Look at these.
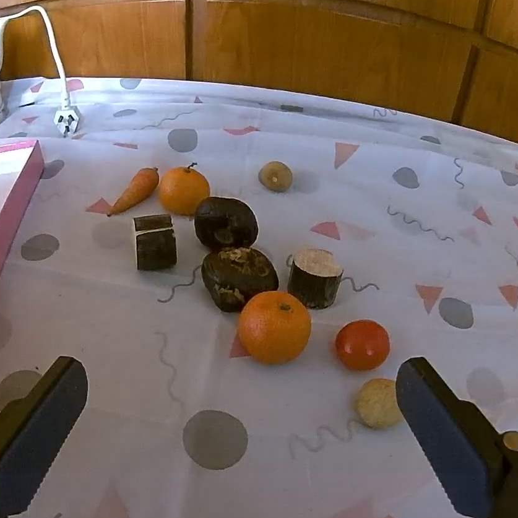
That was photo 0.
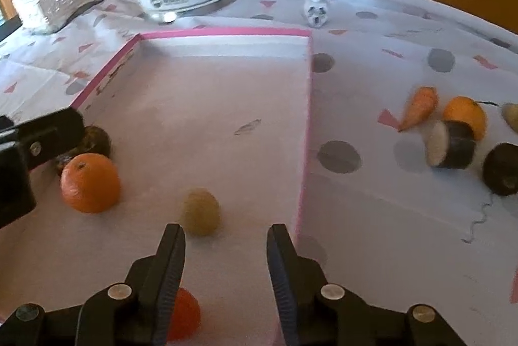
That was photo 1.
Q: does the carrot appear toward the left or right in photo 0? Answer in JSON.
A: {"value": "left"}
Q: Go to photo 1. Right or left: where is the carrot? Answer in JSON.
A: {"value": "right"}
